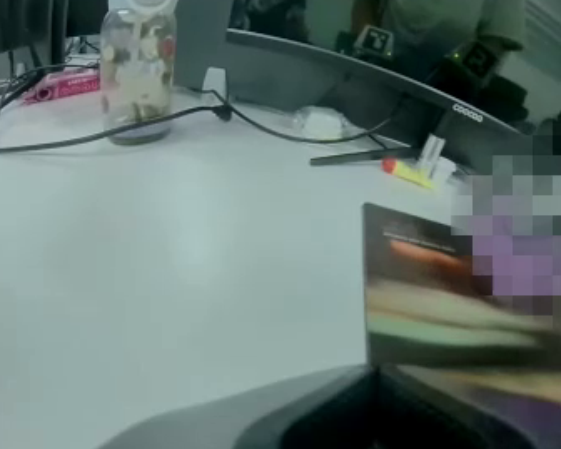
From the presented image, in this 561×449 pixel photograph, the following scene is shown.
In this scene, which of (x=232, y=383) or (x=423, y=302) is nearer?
(x=232, y=383)

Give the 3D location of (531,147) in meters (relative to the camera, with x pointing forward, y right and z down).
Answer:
(0.229, 0.336, -0.120)

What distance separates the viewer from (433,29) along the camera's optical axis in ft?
0.676

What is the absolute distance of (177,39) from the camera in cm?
39.5

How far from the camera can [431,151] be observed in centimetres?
29.3

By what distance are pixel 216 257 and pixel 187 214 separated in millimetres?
50

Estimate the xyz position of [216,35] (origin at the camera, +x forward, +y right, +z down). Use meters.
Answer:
(0.380, -0.123, -0.302)

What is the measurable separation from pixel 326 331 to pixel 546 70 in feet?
1.280

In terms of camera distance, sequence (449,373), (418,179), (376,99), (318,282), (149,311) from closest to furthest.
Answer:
(449,373) < (149,311) < (318,282) < (418,179) < (376,99)

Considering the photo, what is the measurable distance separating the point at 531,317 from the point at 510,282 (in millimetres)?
73

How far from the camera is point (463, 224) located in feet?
0.736

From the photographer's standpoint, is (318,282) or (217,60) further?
(217,60)

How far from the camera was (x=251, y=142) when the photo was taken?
0.313 meters

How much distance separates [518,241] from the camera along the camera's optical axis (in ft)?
0.327

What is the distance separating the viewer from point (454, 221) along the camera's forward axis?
0.228 metres

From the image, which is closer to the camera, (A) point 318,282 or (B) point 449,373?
(B) point 449,373

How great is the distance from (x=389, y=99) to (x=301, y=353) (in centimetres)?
39.8

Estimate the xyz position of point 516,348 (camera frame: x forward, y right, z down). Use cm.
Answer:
(10.3, 14.7, 8.3)

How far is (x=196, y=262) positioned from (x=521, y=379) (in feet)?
0.690

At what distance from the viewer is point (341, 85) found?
37.5 centimetres

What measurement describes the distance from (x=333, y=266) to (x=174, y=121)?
302mm

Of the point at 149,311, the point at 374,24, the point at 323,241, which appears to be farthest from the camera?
the point at 374,24

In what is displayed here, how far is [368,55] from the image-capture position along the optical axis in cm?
24.8
